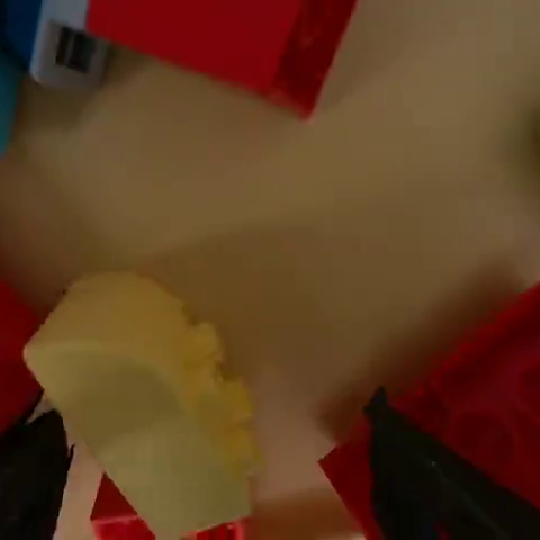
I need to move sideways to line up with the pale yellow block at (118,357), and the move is 1.6 centimeters left.
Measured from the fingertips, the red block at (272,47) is 7.5 centimeters away.
